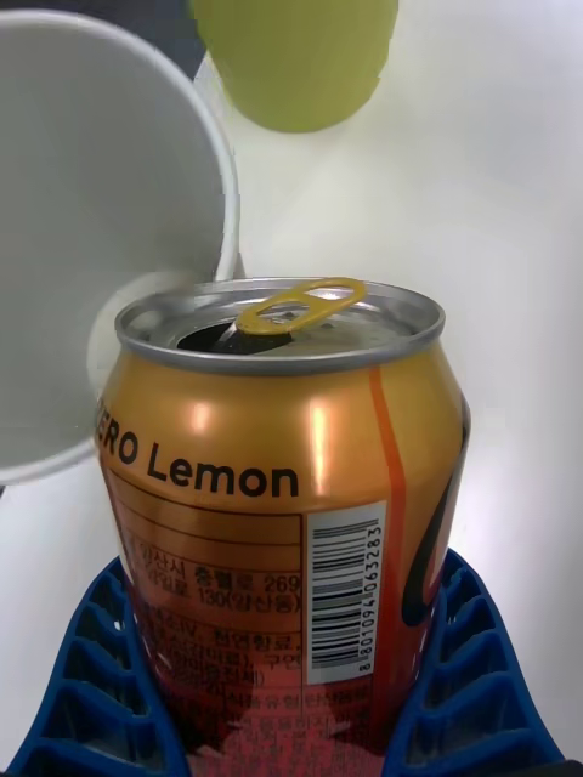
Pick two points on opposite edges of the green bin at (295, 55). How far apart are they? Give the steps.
Physical size ≈ 15.1 cm
Edge pixels: (215, 66), (383, 66)
Apparent size = 383 − 215 = 168 px
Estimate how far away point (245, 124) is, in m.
0.457
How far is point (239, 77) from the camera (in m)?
0.386
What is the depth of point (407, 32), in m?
0.461
